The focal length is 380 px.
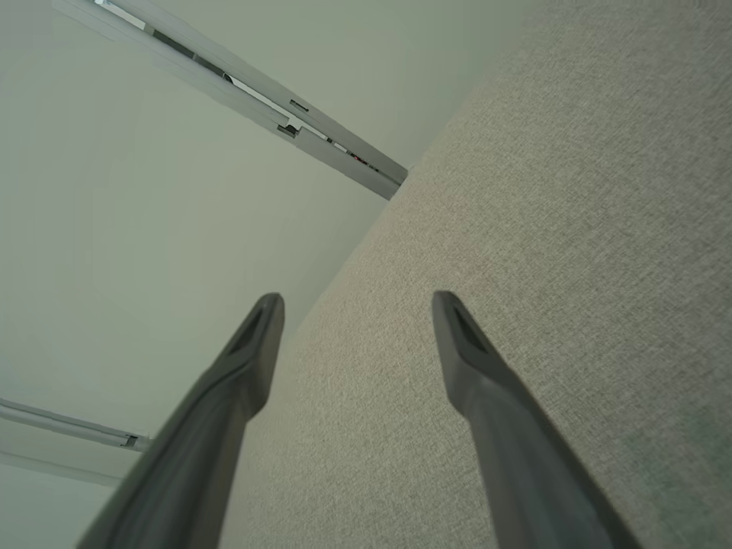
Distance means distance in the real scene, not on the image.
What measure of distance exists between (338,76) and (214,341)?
604 mm

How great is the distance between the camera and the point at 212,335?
2.689ft

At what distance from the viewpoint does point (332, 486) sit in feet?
0.91

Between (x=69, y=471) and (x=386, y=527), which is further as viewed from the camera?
(x=69, y=471)

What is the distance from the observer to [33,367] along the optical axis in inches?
29.27

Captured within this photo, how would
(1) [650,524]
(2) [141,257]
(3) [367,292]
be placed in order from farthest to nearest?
(2) [141,257] > (3) [367,292] > (1) [650,524]

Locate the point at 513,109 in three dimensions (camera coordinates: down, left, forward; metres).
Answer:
(-0.127, -0.113, 0.292)

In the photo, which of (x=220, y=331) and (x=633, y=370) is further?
(x=220, y=331)

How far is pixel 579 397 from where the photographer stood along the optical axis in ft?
0.55

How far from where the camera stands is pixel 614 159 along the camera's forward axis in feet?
0.65

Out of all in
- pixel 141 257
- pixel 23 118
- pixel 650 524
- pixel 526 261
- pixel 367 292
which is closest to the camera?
pixel 650 524

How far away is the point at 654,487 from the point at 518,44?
0.34m

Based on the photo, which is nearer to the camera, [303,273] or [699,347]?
[699,347]

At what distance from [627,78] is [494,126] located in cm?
10.1

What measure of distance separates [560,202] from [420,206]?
0.472 ft

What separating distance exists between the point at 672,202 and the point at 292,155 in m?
0.58

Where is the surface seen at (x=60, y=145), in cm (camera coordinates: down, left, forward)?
(-20.5, 48.2, 55.3)

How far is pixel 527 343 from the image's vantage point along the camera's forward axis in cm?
19.7

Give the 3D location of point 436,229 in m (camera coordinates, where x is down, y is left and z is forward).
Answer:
(-0.037, -0.056, 0.307)

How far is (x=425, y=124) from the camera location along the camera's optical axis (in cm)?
68.5

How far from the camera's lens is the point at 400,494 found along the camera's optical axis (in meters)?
0.23

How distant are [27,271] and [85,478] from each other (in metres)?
0.52

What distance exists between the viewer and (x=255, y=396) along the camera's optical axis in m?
0.08
